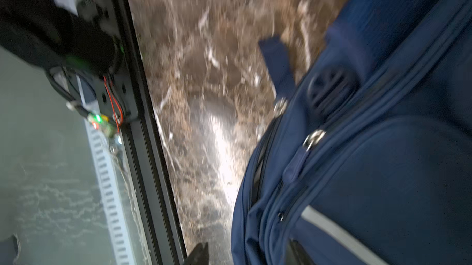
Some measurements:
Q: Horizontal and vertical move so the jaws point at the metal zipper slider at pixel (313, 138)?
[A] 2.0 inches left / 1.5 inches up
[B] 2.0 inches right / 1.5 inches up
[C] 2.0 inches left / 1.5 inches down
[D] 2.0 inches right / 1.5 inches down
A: B
